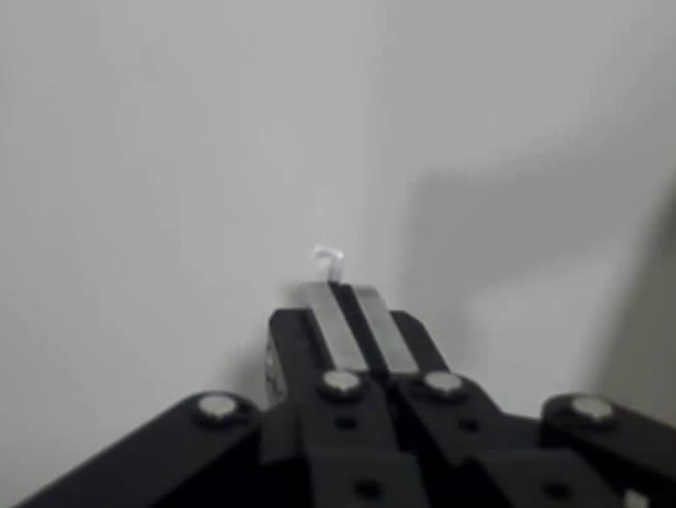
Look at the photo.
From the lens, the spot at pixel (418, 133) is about 18 cm away.
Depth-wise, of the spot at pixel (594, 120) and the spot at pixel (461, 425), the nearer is the spot at pixel (461, 425).
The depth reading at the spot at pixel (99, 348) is 19 cm.
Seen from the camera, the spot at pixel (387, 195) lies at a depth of 18 cm.
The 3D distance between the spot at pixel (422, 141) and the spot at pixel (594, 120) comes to 3 cm.
